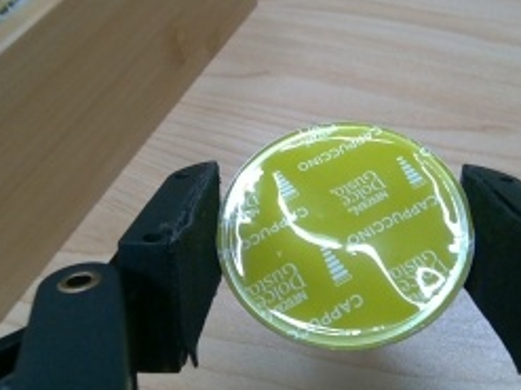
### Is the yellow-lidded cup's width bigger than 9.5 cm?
nope

